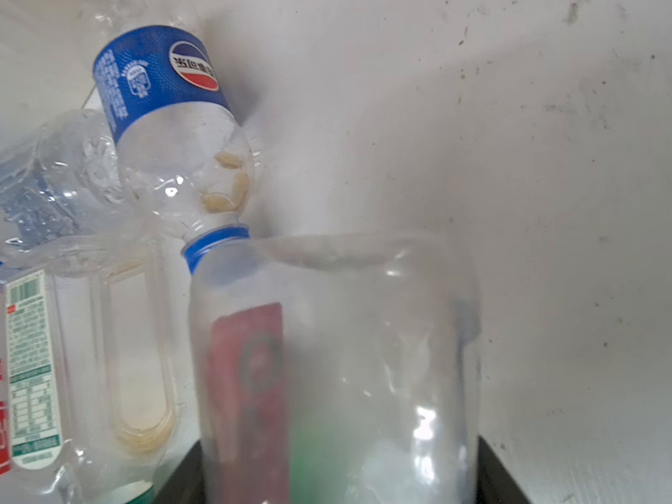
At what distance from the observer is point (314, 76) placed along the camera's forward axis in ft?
0.710

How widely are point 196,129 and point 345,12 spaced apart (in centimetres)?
9.7

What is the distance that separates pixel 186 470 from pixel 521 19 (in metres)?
0.204

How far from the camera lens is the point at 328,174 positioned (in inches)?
8.23

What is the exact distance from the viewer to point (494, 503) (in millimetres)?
80

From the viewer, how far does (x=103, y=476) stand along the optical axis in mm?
196

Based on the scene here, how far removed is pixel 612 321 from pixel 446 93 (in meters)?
0.112

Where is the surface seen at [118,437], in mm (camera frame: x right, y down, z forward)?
(-106, 83, 212)

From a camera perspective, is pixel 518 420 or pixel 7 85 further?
pixel 7 85

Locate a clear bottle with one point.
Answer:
[341, 391]

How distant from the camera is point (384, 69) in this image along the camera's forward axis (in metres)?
0.205

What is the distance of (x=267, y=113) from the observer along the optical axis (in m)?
0.223

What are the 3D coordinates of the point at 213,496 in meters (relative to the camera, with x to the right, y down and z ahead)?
(-0.029, 0.054, 0.105)

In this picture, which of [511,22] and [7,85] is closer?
[511,22]

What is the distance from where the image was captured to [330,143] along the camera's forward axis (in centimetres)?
21.0

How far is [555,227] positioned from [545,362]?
0.051 m

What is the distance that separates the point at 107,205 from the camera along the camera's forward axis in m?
0.200

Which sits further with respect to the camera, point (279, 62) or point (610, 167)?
point (279, 62)
